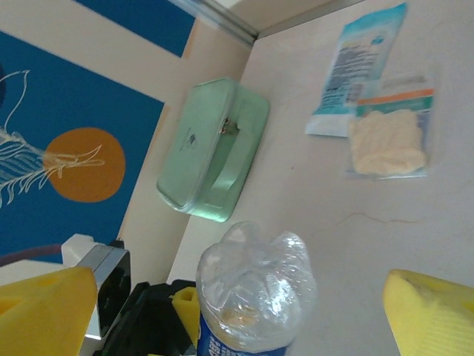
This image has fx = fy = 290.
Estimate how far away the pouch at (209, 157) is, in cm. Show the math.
Physical size ≈ 23.7 cm
Edges: (189, 213), (237, 82)
Size in the image = √((237 - 189)² + (213 - 82)²) = 140 px
Distance from the camera = focal length · physical size / size in the image = 290 · 23.7 / 140 = 49.1 cm
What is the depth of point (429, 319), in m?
0.07
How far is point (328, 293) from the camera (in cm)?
32.7
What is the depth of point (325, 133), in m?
0.39
